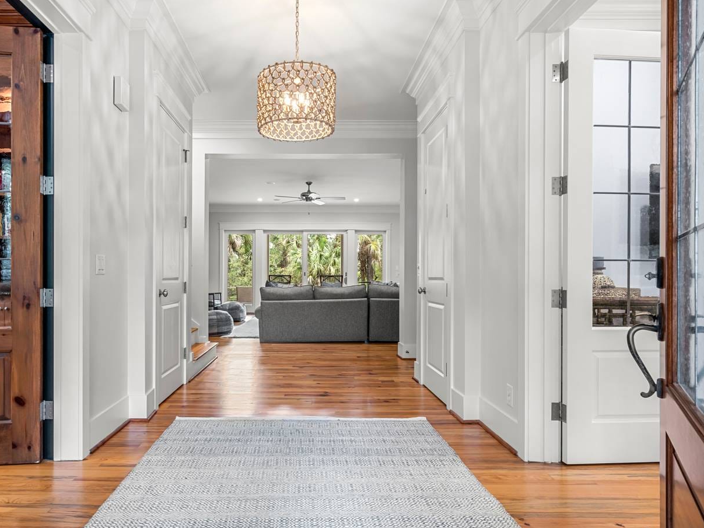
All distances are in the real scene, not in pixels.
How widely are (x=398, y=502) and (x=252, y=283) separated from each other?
37.7 feet

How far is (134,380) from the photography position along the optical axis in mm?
3485

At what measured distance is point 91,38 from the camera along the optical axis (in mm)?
2813

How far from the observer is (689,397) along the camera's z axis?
46.7 inches

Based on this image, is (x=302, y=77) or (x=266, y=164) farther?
(x=266, y=164)

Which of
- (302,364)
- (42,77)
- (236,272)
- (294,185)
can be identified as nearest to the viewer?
(42,77)

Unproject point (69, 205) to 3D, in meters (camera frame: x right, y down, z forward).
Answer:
(-1.38, -0.29, 2.67)

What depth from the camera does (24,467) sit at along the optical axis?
2563 mm

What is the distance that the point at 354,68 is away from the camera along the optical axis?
482 cm

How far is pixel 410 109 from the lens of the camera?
20.1 ft

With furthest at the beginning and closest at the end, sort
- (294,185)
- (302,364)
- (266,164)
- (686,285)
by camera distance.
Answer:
(294,185) → (266,164) → (302,364) → (686,285)

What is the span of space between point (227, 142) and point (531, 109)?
4.42m

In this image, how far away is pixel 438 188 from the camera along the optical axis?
4.42 metres

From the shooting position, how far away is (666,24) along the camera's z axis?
4.30ft

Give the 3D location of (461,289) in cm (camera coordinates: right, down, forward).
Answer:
(70, 17, 373)

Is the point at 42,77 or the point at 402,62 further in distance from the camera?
the point at 402,62

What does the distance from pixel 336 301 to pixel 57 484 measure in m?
5.41

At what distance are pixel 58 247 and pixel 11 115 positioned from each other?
0.67 m

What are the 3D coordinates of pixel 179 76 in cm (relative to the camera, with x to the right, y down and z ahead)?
(-139, -150, 448)

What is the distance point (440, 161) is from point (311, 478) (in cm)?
267

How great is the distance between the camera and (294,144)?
21.0 ft

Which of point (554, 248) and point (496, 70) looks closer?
point (554, 248)

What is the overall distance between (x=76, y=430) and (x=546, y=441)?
7.60 ft
